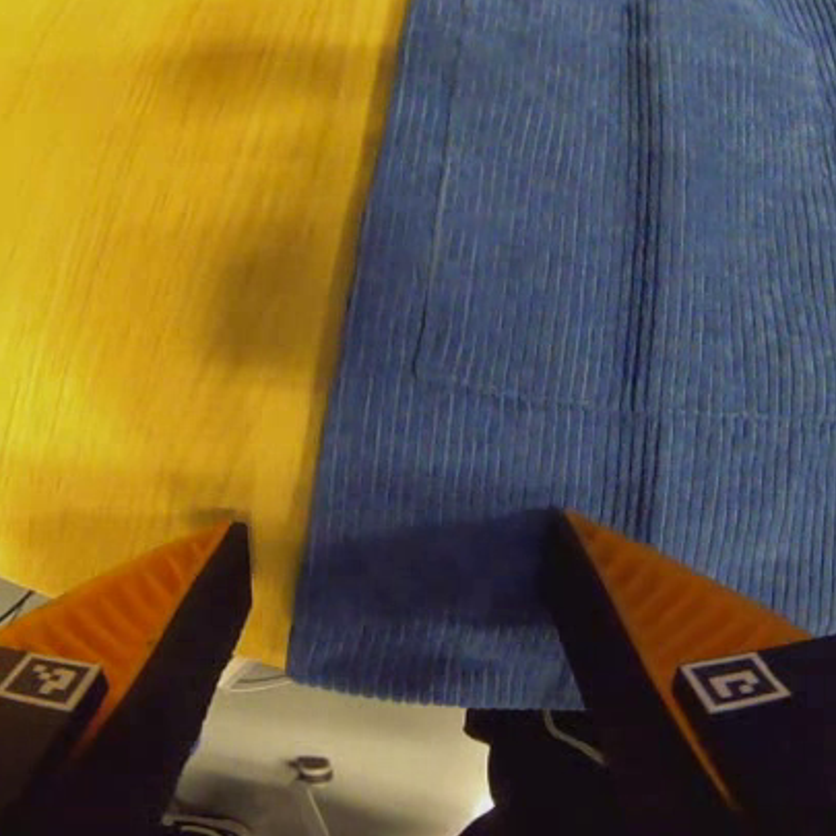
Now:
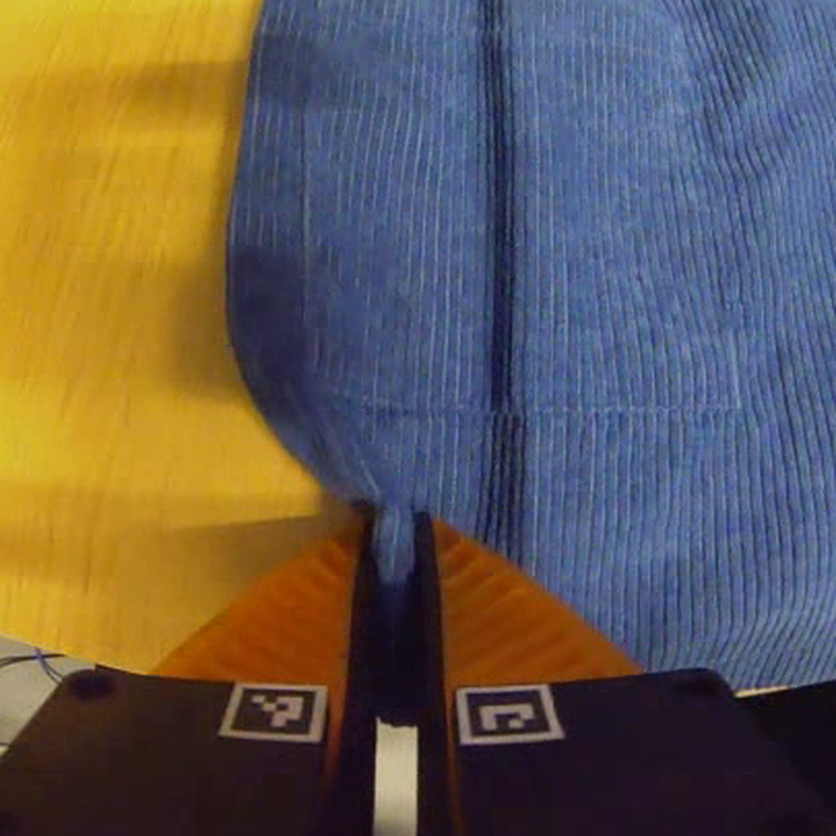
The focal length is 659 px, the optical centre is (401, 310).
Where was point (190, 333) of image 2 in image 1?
[319, 316]
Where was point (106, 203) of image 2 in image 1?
[246, 181]
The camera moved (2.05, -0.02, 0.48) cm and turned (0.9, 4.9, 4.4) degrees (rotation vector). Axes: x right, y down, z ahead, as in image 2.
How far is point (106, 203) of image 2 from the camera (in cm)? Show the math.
Same point in image 1: (246, 181)
Lens distortion: too large to triangulate
Depth by eye ≈ 16.5 cm
